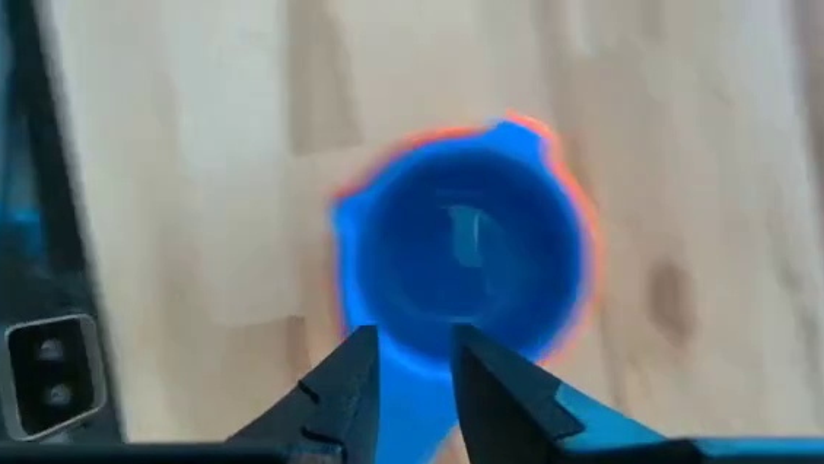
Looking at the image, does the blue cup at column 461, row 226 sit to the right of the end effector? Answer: Yes.
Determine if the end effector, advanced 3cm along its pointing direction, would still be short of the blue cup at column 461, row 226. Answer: Yes.
